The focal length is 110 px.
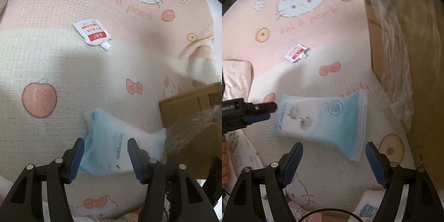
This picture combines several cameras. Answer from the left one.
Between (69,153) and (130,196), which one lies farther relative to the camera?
(130,196)

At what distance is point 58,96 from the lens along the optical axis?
0.470ft

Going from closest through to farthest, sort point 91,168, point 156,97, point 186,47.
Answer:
point 91,168, point 156,97, point 186,47

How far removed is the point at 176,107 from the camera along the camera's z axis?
235 millimetres

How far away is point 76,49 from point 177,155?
35.8 cm

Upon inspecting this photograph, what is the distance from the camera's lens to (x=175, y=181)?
0.162ft

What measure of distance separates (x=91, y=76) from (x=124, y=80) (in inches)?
3.01

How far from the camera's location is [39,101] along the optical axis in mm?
126

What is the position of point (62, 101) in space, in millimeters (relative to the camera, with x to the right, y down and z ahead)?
(-73, -15, 146)

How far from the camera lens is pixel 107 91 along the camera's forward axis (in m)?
0.193

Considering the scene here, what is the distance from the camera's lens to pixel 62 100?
147 mm

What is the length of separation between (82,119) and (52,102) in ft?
0.179

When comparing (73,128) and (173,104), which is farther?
(173,104)

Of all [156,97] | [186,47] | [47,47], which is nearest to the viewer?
[47,47]

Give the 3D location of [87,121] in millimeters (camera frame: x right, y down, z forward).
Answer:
(-38, 17, 162)

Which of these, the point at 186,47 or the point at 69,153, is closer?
the point at 69,153

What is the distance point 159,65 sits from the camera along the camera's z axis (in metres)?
0.332

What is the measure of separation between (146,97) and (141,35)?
232 millimetres

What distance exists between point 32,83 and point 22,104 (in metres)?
0.034

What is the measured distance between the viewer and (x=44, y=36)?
0.134m

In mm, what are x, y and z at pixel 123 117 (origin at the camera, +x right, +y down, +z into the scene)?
(24, 12, 204)

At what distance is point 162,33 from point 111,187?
521 mm

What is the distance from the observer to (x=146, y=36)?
295mm
